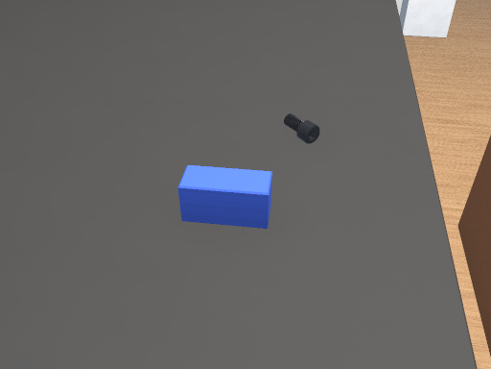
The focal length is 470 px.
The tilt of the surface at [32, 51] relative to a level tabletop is 0 deg.
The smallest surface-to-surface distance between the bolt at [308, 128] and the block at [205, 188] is 0.118 m.
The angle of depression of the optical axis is 38 deg.
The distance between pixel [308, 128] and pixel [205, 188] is 0.179 m.
